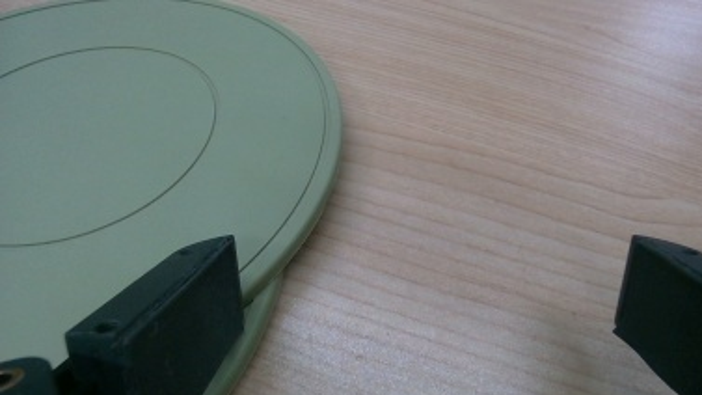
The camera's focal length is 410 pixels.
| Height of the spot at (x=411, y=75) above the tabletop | 0.0 cm |
